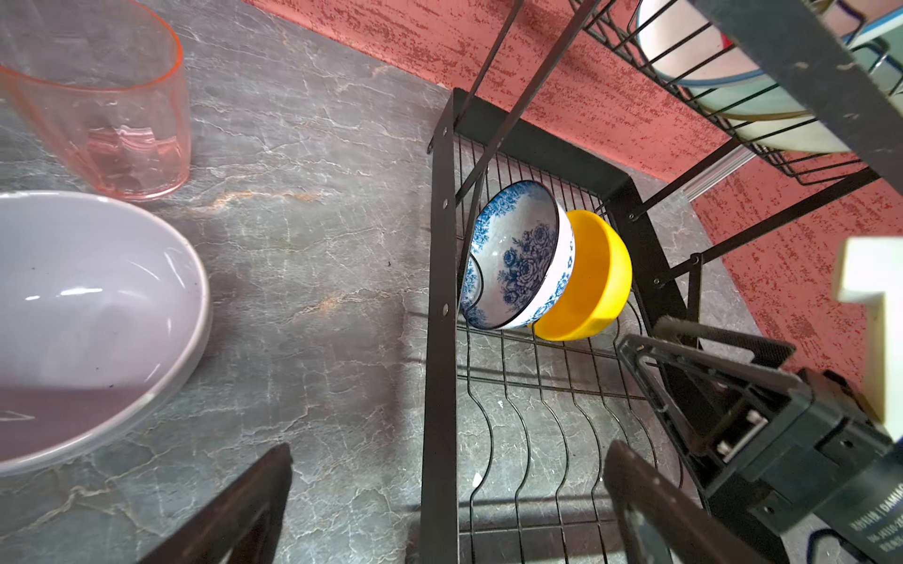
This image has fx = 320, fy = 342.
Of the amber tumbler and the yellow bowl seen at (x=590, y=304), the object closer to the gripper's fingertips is the yellow bowl.
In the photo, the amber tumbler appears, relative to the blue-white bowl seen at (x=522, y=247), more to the left.
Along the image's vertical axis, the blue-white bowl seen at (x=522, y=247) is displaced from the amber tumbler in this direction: down.
